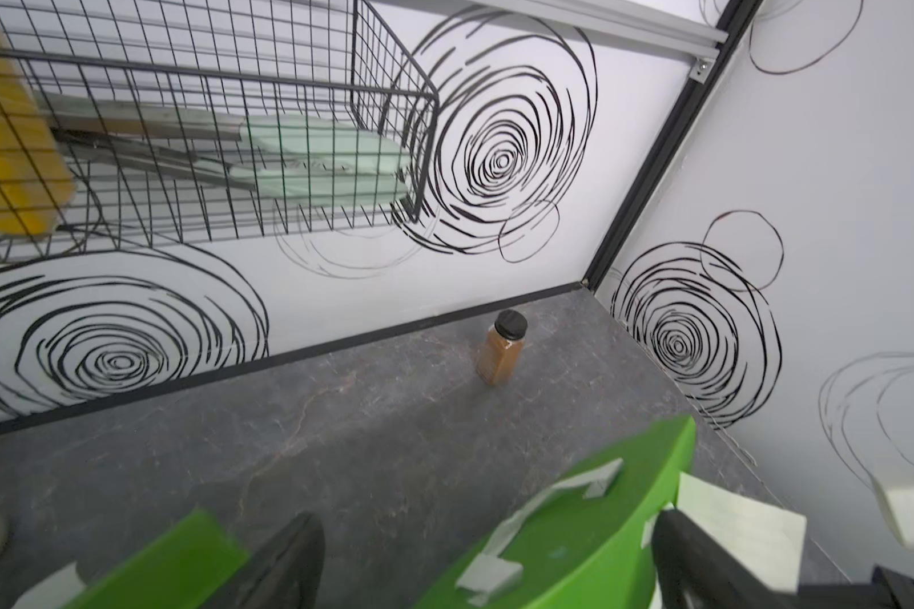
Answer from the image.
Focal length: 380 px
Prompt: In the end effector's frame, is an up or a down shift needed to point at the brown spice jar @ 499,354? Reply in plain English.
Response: The gripper should go down.

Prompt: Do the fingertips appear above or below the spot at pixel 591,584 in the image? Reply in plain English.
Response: In the image, the fingertips are above the spot at pixel 591,584.

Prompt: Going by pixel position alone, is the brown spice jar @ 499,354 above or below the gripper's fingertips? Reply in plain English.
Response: In the image, the brown spice jar @ 499,354 is above the gripper's fingertips.

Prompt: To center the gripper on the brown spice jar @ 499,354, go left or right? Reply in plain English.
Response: Looks like right.

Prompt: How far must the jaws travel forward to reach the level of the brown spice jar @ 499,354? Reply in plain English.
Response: The brown spice jar @ 499,354 is 37.9 cm ahead.

